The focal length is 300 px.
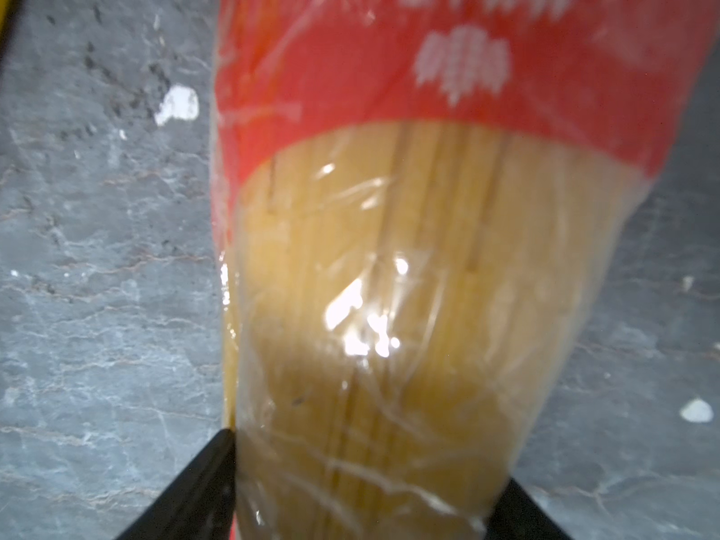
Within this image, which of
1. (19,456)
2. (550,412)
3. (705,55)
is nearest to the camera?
(705,55)

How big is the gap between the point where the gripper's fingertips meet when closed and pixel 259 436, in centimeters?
3.8

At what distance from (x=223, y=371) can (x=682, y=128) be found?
0.129 meters

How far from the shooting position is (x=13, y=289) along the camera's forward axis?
95 mm

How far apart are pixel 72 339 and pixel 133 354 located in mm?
22

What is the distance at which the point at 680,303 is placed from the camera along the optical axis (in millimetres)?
81

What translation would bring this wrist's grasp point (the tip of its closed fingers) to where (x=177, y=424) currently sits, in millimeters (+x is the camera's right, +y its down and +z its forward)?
(-59, 1, 11)

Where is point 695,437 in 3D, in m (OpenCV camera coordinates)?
(0.095, 0.044, 0.091)

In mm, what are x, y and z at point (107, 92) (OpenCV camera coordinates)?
(-67, -44, 76)

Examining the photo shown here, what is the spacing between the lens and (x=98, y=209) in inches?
3.35

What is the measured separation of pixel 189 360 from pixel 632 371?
0.431ft

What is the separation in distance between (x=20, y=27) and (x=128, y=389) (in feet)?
0.336

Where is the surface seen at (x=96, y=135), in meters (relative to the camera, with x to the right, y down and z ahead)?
(-0.073, -0.035, 0.079)

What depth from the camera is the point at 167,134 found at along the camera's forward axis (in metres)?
0.078

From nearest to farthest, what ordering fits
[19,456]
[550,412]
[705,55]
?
[705,55]
[550,412]
[19,456]

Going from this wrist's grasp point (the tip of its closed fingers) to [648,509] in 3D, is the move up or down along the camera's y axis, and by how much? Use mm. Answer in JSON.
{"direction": "down", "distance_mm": 19}

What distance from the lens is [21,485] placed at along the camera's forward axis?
0.121m

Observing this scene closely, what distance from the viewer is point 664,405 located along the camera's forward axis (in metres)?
0.089

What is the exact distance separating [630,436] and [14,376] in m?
0.207

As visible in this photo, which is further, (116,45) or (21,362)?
(21,362)

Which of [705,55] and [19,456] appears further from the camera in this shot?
[19,456]

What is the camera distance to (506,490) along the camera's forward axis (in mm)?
67

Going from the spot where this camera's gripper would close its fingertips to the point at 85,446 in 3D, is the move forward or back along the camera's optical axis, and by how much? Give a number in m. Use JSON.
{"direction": "forward", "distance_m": 0.017}

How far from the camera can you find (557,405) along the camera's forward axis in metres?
0.092

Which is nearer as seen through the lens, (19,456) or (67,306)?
(67,306)

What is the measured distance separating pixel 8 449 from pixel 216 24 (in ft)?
0.562

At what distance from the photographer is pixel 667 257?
0.258ft
